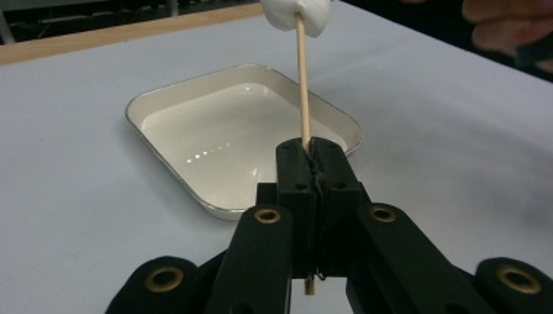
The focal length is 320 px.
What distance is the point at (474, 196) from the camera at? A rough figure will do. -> 24cm
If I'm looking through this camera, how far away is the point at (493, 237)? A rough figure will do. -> 22cm
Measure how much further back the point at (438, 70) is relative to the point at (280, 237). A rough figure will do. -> 34cm
